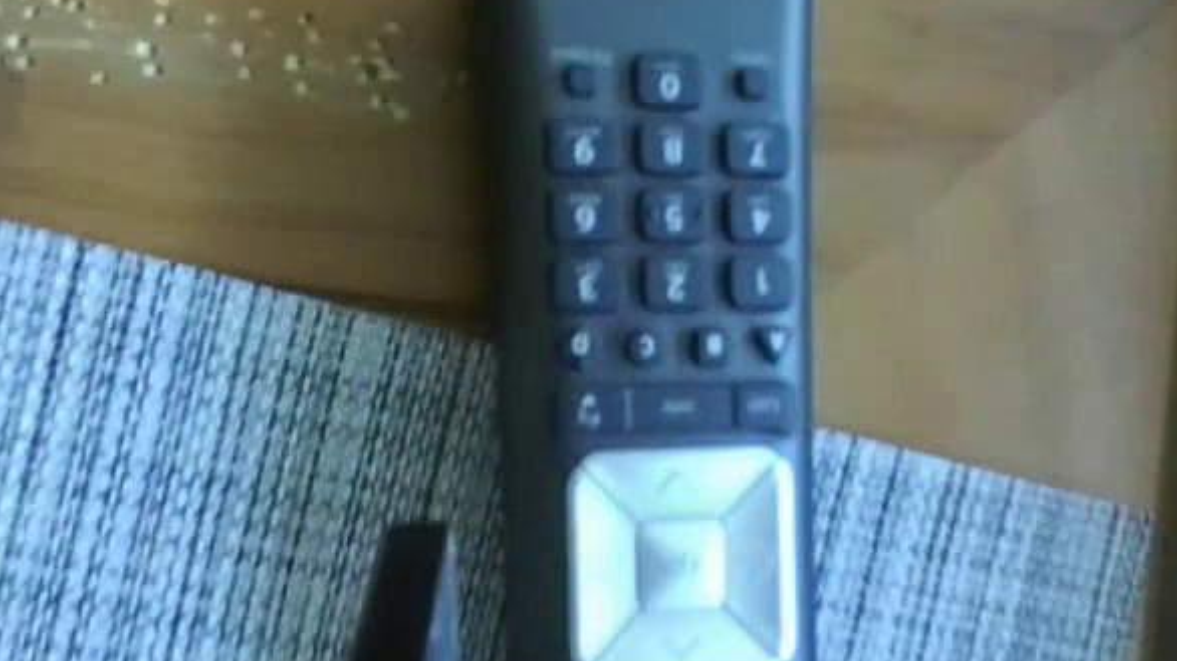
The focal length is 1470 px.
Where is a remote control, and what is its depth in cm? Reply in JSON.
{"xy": [637, 21], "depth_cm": 21.7}
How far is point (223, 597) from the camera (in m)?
0.230
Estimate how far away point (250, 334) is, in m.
0.229
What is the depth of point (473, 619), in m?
0.240
